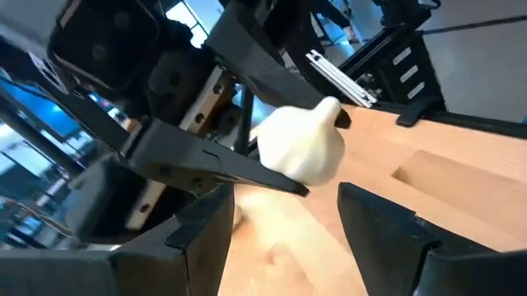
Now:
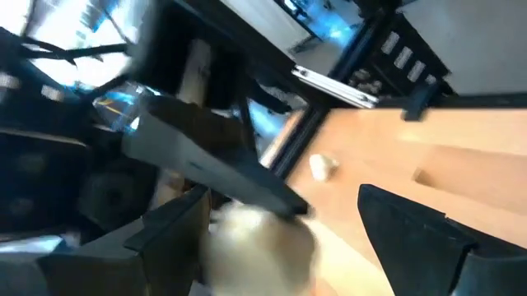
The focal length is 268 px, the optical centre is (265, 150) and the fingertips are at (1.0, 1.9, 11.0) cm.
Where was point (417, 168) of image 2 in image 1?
[398, 167]
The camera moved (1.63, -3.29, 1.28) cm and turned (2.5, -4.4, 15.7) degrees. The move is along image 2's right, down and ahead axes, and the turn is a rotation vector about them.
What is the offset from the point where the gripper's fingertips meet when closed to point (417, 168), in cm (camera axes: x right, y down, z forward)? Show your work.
In image 1: (398, 167)
Lens distortion: small
Corrected for the turn = (398, 167) rotated by (-2.5, 4.4, -15.7) degrees = (426, 138)
Shift in y = 138 - 168 = -30 px
Pixels from centre = 138 - 150 = -12 px
Depth = (focal length * move down - pixels from centre * move ahead) / shift = (268 * (-3.29) - (-12) * 1.28) / (-30) = (-881.72 - (-15.36)) / (-30) = -866.36 / (-30) = 28.9 cm
Right of the camera = (x - centre x) * depth / focal length = (417 - 265) * 28.9 / 268 = 16.4 cm
Down from the camera = (y - centre y) * depth / focal length = (168 - 150) * 28.9 / 268 = 1.9 cm
From the fingertips = (right, down, depth) - fingertips = (16.4, 1.9, 28.9) - (1.0, 1.9, 11.0) = (15.4, 0.0, 17.9) cm
Between the fingers? no
